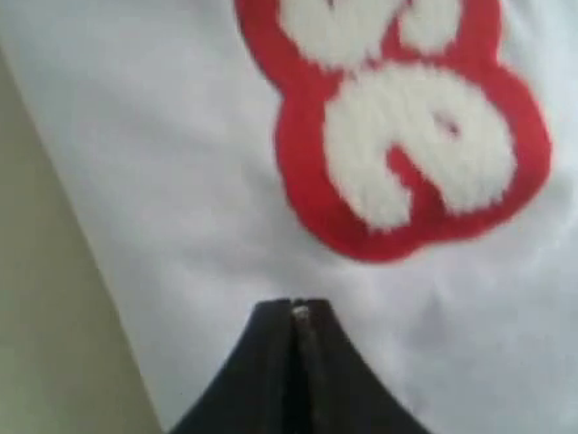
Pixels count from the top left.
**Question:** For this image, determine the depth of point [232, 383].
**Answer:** 8.8 centimeters, roughly.

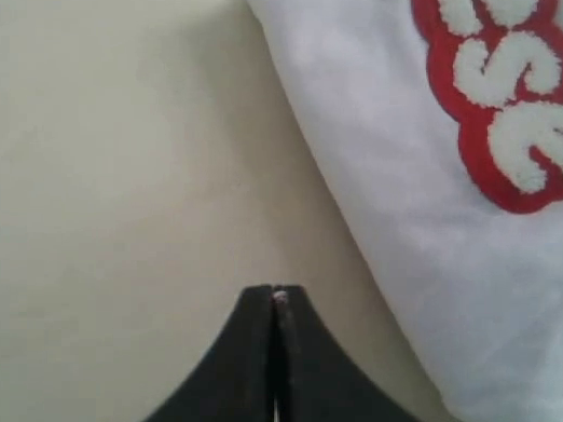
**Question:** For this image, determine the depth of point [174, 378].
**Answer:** 23.5 centimeters, roughly.

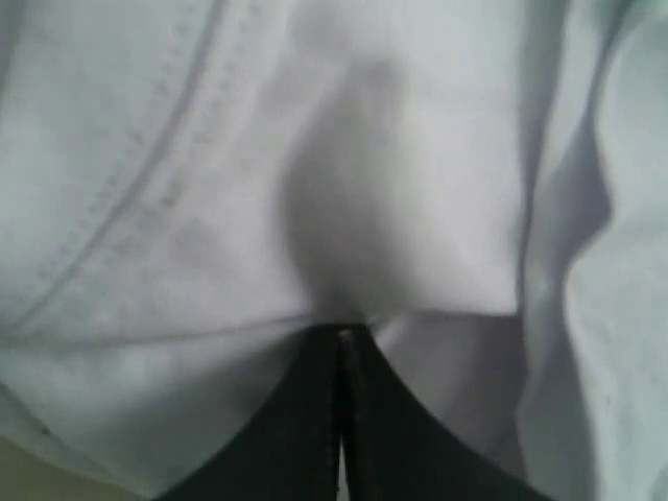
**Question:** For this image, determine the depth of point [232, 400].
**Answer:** 10.7 centimeters, roughly.

